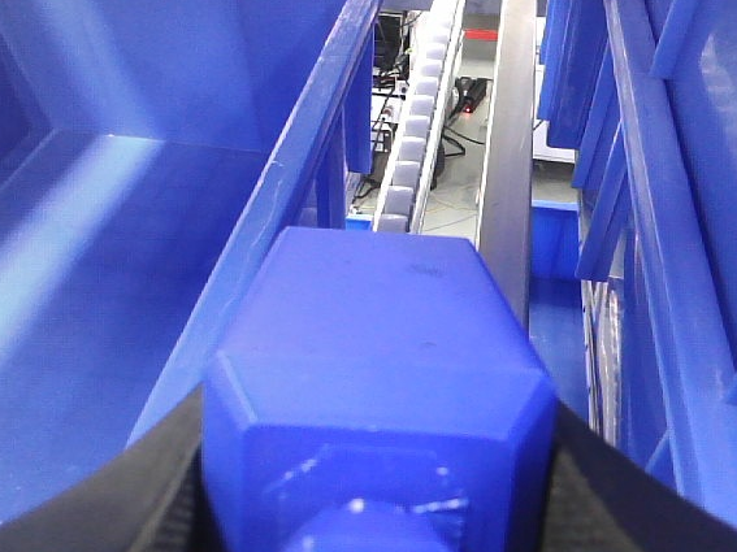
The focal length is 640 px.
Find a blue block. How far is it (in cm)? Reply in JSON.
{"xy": [419, 421], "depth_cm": 8.2}
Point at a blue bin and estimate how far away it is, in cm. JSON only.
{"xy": [161, 113], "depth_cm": 56.3}
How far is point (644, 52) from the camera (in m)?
0.361
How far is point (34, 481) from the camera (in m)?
0.351
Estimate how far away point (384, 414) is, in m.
0.082
